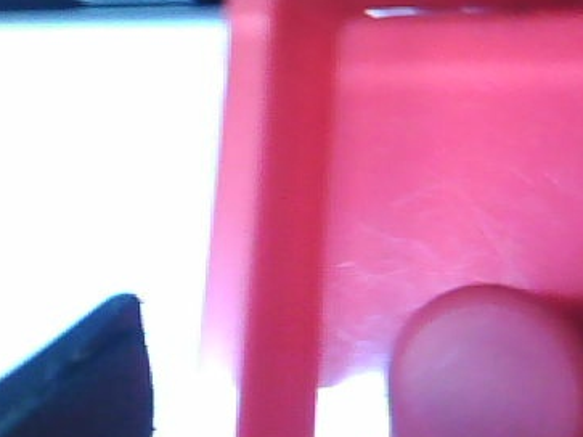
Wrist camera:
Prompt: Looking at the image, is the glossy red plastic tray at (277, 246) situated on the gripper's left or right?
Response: Left

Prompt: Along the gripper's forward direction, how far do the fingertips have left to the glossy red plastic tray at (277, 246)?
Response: 0.088 m

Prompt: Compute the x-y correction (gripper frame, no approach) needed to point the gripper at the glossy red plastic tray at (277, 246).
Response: 0.037 m left, then 0.032 m down

